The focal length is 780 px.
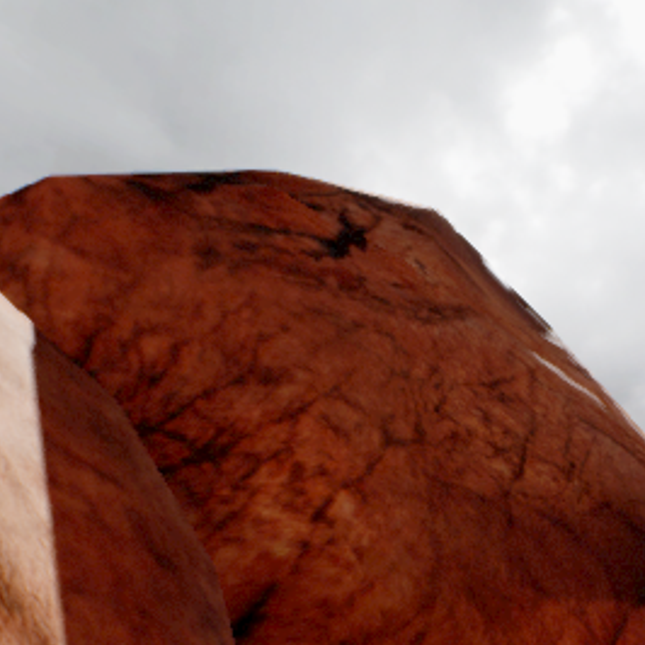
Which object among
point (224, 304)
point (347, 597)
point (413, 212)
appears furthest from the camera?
point (413, 212)

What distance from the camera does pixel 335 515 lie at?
6.73m

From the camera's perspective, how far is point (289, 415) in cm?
723

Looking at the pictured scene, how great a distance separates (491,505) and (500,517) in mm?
167

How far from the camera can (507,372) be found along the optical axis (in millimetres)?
9972

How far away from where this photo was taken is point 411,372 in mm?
8837

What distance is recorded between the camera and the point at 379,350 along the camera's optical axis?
8.69 m

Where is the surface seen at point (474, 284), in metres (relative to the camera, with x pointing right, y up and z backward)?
(2.40, 0.55, -12.07)

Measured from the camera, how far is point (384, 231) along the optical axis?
11.9 metres

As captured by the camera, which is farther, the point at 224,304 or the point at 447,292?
the point at 447,292

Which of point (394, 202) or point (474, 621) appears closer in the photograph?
point (474, 621)

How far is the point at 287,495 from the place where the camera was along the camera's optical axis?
268 inches

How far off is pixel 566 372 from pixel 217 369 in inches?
231

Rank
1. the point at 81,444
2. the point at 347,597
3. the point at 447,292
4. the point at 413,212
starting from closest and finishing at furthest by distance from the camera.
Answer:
the point at 81,444 → the point at 347,597 → the point at 447,292 → the point at 413,212

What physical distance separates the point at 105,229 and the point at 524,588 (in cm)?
541

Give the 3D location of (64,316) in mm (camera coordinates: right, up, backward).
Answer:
(-2234, -21, -7706)

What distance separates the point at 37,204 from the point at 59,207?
203 millimetres

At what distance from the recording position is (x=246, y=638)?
261 inches

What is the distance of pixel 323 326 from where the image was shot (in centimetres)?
836

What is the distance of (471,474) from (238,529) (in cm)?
267

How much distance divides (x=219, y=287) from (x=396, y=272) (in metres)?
3.10

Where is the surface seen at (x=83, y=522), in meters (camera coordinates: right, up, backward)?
(-0.96, -0.85, -3.38)

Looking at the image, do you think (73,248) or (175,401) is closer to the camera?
(175,401)
